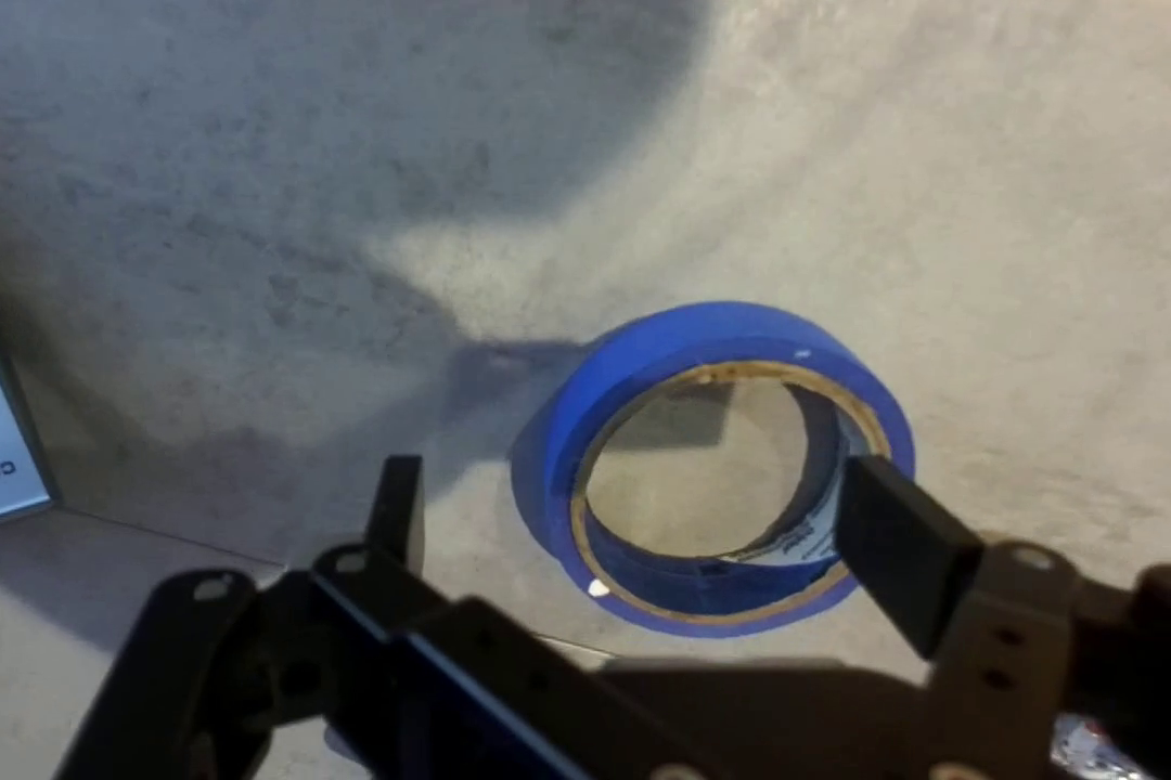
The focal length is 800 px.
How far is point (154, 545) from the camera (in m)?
0.242
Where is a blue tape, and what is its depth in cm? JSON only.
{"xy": [734, 594], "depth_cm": 22.3}
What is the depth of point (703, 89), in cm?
18.1
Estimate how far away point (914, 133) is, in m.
0.184
